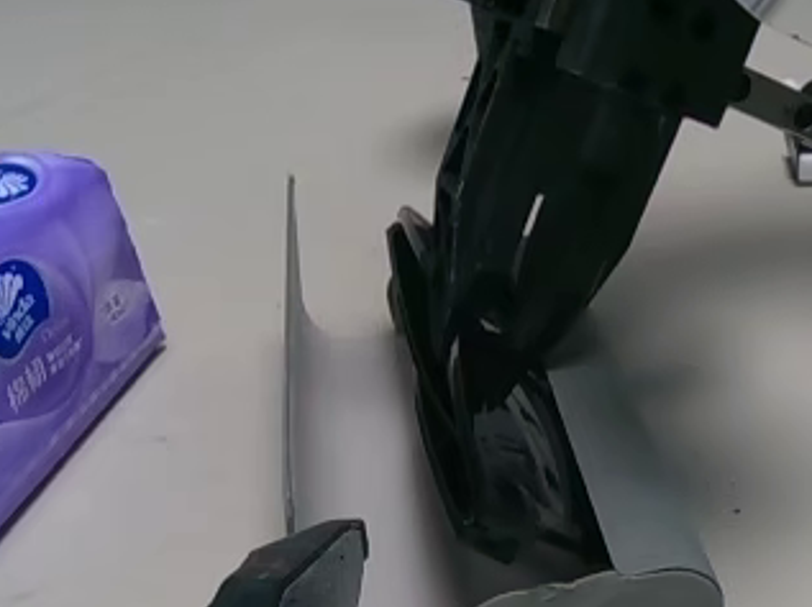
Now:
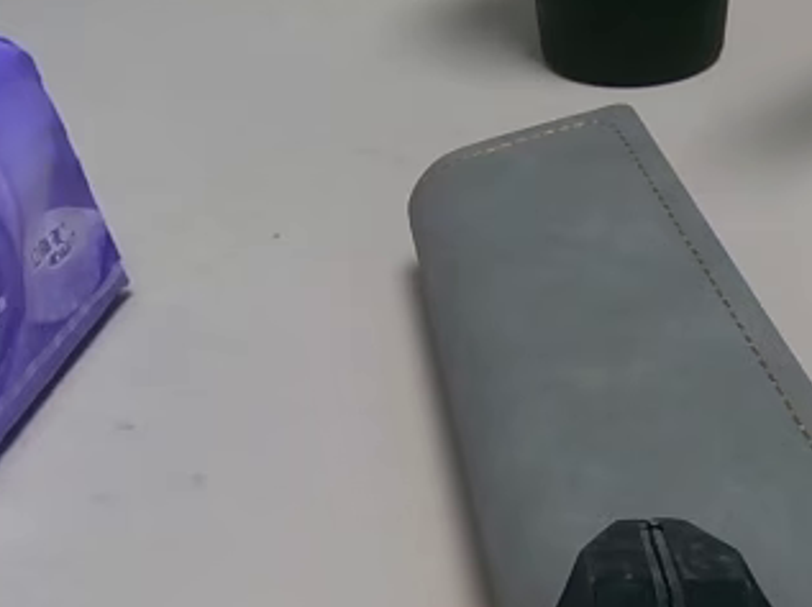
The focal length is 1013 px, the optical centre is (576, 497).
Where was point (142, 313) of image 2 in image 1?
[175, 361]
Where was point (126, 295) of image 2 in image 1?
[162, 348]
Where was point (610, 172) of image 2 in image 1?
hidden
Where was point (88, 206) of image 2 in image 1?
[138, 279]
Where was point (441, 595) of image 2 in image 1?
[388, 545]
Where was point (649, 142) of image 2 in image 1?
hidden
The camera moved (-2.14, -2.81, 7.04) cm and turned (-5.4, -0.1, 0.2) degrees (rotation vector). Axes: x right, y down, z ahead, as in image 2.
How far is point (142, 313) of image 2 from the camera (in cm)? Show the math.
Match in image 1: (175, 361)
Lens distortion: small
Without the rotation = (175, 361) rotated by (5.4, 0.1, -0.2) degrees = (169, 264)
Disparity in y = 264 - 313 = -49 px
Pixels from centre = 264 - 497 = -233 px
Depth = (focal length * move down - pixels from centre * move ahead) / disparity = (1013 * (-2.81) - (-233) * 7.04) / (-49) = (-2846.53 - (-1640.32)) / (-49) = -1206.21 / (-49) = 24.6 cm
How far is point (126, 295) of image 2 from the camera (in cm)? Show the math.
Match in image 1: (162, 348)
Lens distortion: small
Without the rotation = (162, 348) rotated by (5.4, 0.1, -0.2) degrees = (156, 250)
Disparity in y = 250 - 295 = -45 px
Pixels from centre = 250 - 497 = -247 px
Depth = (focal length * move down - pixels from centre * move ahead) / disparity = (1013 * (-2.81) - (-247) * 7.04) / (-45) = (-2846.53 - (-1738.88)) / (-45) = -1107.65 / (-45) = 24.6 cm
